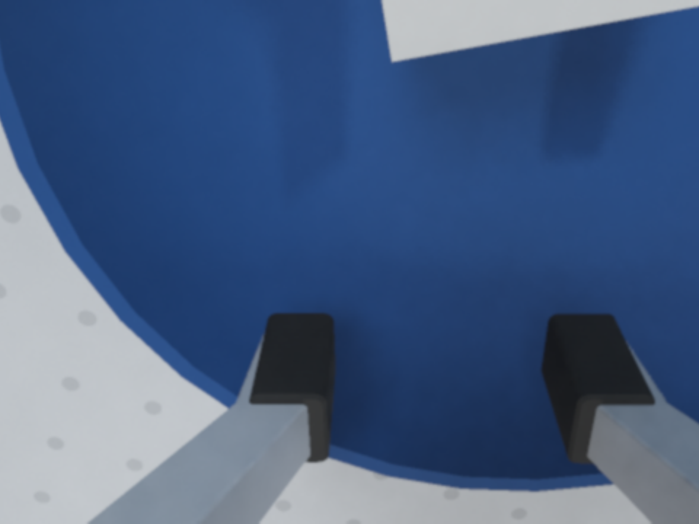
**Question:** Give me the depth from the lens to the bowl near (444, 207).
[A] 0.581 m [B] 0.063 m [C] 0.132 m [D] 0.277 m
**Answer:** [C]

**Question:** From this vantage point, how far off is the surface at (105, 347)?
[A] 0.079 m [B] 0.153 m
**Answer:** [B]

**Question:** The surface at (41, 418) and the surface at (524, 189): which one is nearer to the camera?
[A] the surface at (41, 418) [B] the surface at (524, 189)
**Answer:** [B]

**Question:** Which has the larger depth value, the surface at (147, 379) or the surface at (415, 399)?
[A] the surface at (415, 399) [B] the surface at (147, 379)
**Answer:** [B]

